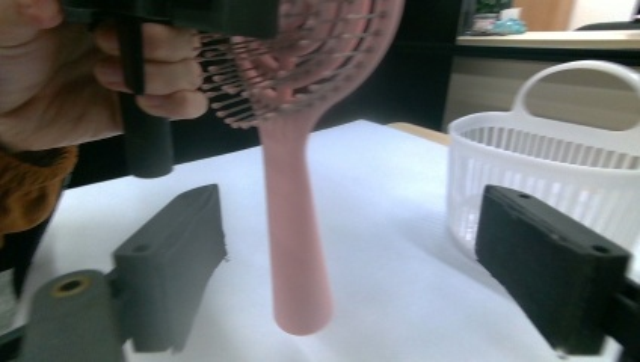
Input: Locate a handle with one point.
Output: [298, 227]
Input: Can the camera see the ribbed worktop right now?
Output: no
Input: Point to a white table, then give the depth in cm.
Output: [393, 249], 28 cm
